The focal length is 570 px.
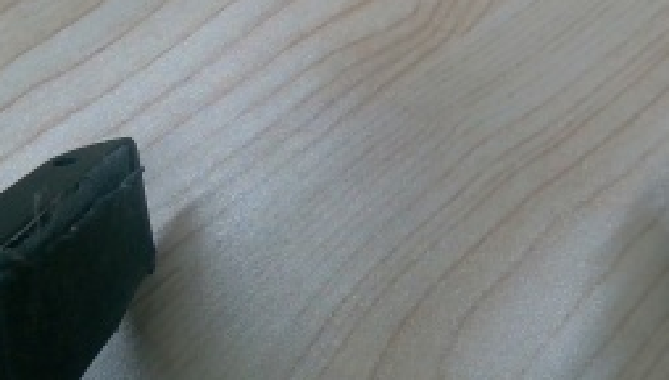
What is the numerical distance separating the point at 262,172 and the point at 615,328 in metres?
0.070

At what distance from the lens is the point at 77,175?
0.078m

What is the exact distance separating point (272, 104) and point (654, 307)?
81mm

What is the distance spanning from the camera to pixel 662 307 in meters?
0.095

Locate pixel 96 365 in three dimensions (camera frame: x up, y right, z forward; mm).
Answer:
(-30, -41, 103)

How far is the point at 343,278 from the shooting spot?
0.103 metres

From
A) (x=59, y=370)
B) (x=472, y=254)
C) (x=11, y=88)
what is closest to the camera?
(x=59, y=370)

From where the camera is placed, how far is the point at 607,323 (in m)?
0.096

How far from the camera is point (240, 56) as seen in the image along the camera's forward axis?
12.2cm

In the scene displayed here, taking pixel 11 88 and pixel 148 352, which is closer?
pixel 148 352

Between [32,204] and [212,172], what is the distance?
1.72 inches

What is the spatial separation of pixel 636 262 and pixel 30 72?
0.127m

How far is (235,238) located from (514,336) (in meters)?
0.053

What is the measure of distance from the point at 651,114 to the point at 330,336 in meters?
0.075

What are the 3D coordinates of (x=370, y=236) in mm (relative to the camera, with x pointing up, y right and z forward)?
(-8, 7, 105)

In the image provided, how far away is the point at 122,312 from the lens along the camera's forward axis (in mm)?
86

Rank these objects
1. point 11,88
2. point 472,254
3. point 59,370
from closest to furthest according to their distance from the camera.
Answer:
point 59,370, point 472,254, point 11,88

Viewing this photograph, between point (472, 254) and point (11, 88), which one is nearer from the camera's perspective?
point (472, 254)

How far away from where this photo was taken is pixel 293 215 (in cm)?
10.8

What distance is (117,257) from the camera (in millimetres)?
83

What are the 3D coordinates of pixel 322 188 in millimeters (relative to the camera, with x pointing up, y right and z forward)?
(0, -2, 110)

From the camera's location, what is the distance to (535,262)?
100 mm
